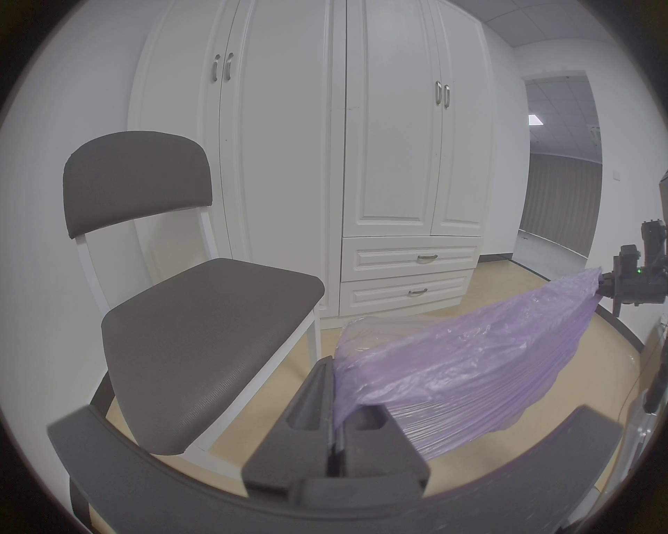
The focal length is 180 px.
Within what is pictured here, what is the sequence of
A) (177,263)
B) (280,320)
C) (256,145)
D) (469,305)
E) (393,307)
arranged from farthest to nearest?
(469,305) > (393,307) > (177,263) > (256,145) > (280,320)

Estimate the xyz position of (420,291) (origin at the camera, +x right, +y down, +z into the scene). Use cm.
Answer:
(42.6, 11.3, 83.1)

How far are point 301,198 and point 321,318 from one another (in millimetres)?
517

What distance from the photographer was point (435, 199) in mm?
657

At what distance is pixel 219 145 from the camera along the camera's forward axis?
0.433 m

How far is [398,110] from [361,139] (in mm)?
189

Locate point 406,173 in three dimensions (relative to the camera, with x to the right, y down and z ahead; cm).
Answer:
(26.9, -35.0, 59.2)

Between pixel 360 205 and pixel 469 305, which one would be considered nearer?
pixel 360 205

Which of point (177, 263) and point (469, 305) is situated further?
point (469, 305)

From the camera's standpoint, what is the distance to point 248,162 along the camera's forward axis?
479mm

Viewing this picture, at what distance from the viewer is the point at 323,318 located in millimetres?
796

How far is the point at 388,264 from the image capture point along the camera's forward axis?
0.734 meters

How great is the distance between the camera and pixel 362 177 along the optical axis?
0.570 meters

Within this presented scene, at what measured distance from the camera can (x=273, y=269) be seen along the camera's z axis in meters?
0.412

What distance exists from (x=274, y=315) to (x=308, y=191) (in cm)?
43.8

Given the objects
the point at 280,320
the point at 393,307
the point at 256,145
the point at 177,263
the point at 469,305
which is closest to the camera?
the point at 280,320

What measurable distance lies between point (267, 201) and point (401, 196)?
18.83 inches

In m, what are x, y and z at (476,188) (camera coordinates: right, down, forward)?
(0.677, -0.377, 0.673)

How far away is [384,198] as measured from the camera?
619mm

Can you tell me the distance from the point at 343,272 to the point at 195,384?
1.987 feet

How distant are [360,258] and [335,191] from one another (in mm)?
267

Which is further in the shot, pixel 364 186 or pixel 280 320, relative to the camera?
pixel 364 186

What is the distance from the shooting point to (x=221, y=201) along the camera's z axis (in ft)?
1.661
